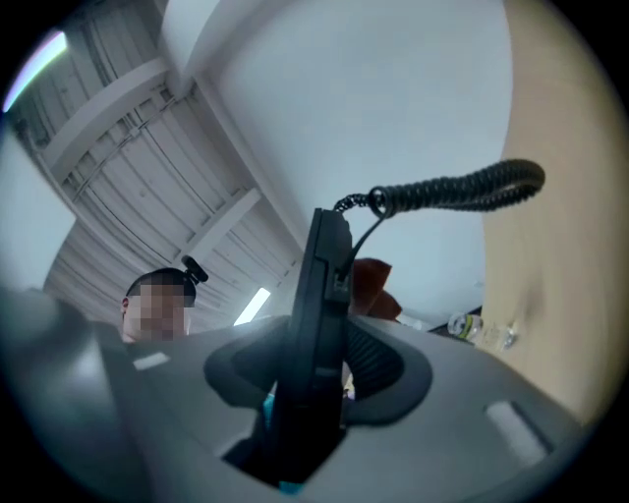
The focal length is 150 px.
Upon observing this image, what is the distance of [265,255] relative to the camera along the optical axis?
7.075ft

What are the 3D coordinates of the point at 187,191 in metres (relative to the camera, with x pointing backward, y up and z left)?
(-1.134, 0.546, 1.255)

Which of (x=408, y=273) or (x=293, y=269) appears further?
(x=293, y=269)

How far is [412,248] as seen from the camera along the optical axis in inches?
43.48

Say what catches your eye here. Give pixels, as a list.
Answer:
- black coiled cord (462,187)

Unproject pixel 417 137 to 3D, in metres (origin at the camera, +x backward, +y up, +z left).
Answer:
(-0.516, 0.516, -0.482)

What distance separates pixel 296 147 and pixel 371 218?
79.0 centimetres

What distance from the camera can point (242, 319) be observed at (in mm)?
1458

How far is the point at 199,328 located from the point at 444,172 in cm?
281.3

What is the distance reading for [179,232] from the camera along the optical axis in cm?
119.1

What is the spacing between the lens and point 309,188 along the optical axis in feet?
4.070

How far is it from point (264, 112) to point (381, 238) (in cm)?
136.0

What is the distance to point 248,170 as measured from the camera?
1.259 m

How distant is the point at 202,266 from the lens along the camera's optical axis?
145.8 cm

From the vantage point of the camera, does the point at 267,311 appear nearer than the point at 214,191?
No

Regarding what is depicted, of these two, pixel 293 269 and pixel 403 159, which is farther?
pixel 293 269

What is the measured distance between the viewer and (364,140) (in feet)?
2.257

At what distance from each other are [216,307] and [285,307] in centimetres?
106.9
